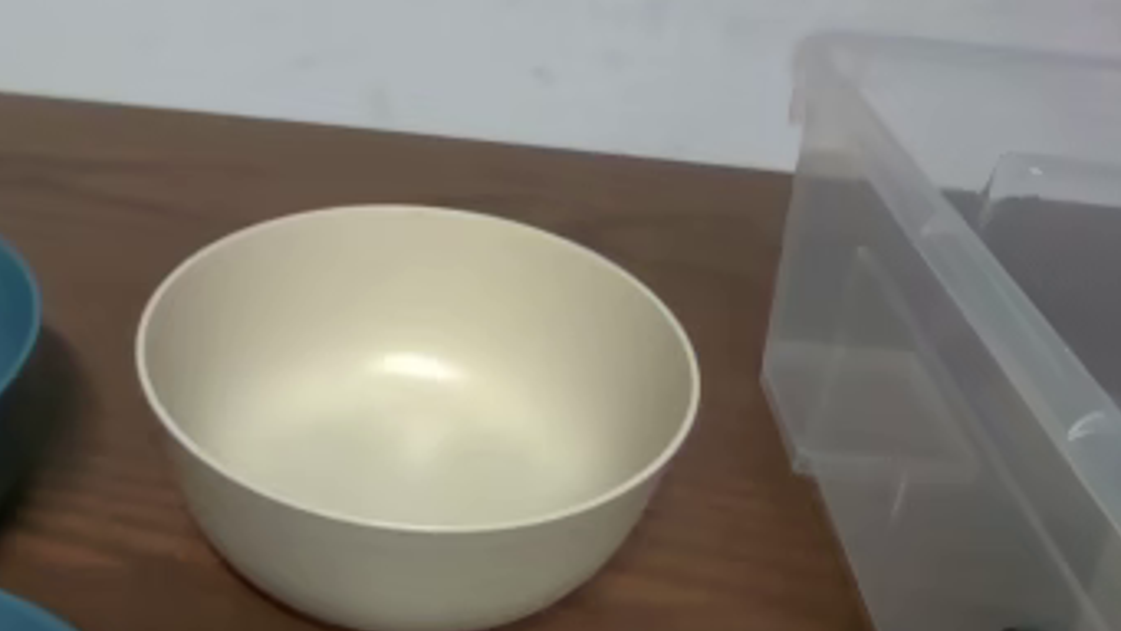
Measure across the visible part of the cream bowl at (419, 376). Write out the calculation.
True size ≈ 15.5 cm
Edge pixels: (162, 422), (691, 422)
Size in pixels = 691 - 162 = 529 px
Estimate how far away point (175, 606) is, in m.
0.311
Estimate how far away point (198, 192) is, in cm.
53.4
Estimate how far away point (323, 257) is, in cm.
38.3
